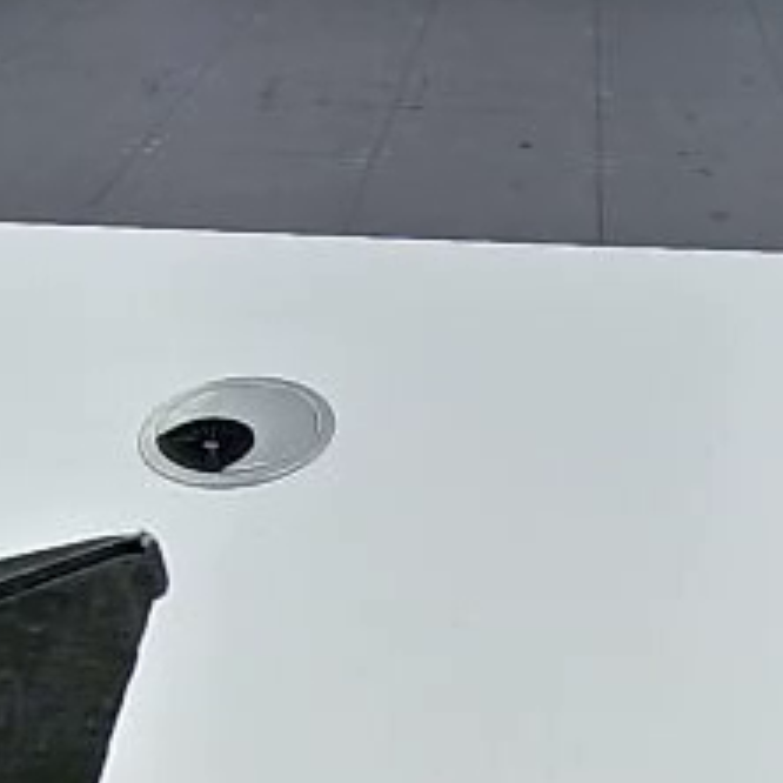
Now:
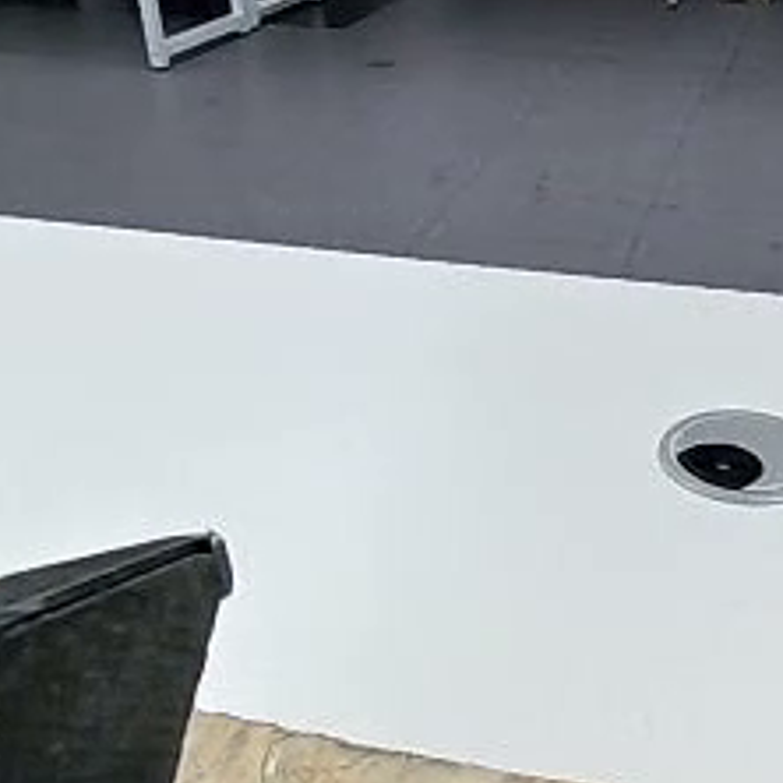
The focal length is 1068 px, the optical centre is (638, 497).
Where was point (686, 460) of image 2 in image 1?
[180, 438]
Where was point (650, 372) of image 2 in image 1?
[167, 338]
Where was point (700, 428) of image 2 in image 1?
[205, 400]
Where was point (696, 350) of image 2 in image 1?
[226, 309]
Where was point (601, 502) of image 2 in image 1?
[68, 497]
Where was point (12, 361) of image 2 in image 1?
out of view
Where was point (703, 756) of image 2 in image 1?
out of view
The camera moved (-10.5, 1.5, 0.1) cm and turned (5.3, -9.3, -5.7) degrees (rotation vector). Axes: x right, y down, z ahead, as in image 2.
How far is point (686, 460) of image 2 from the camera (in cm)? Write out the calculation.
In image 1: (180, 438)
Lens distortion: small
Without the rotation = (180, 438) rotated by (-5.3, 9.3, 5.7) degrees = (377, 503)
Shift in x = 377 − 686 = -309 px
Pixels from centre = 377 − 638 = -261 px
Depth = (focal length × move right − pixels from centre × move ahead) / shift = (1068 × (-10.5) − (-261) × 0.1) / (-309) = (-11214 − (-26.1)) / (-309) = -11187.9 / (-309) = 36.2 cm
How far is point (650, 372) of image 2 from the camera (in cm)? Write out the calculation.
In image 1: (167, 338)
Lens distortion: small
Without the rotation = (167, 338) rotated by (-5.3, 9.3, 5.7) degrees = (377, 409)
Shift in x = 377 − 650 = -273 px
Pixels from centre = 377 − 638 = -261 px
Depth = (focal length × move right − pixels from centre × move ahead) / shift = (1068 × (-10.5) − (-261) × 0.1) / (-273) = (-11214 − (-26.1)) / (-273) = -11187.9 / (-273) = 41.0 cm
